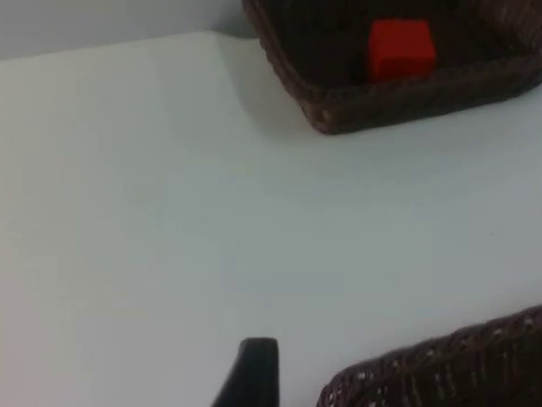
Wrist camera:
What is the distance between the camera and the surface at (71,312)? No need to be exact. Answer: Depth: 50 cm.
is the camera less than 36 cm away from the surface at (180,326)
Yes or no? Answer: no
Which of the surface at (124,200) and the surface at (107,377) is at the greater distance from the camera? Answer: The more distant is the surface at (124,200).
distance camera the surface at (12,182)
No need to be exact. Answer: Around 58 cm.
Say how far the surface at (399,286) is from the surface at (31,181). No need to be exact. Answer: Best guess: 32 cm.
